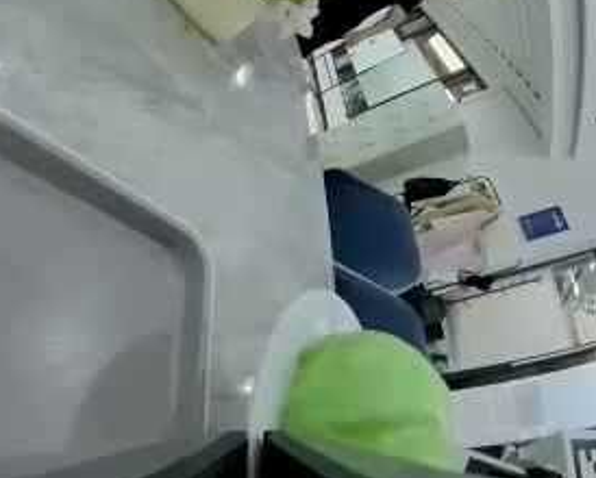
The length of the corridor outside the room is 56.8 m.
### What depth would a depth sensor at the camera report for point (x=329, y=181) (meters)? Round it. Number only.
0.9

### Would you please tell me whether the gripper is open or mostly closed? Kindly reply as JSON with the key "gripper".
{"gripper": "mostly closed"}

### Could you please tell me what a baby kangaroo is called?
A joey.

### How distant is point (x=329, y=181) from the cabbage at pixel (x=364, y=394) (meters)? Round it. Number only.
0.8

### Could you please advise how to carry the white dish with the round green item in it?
Keep it level and move slowly.

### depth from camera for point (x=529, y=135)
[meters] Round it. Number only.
3.4

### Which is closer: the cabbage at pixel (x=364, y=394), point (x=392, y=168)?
cabbage at pixel (x=364, y=394)

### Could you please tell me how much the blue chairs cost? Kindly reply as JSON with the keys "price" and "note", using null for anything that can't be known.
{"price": null, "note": "The price can't be told from the photo."}

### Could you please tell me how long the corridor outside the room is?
The corridor outside the room is 56.8 m long.

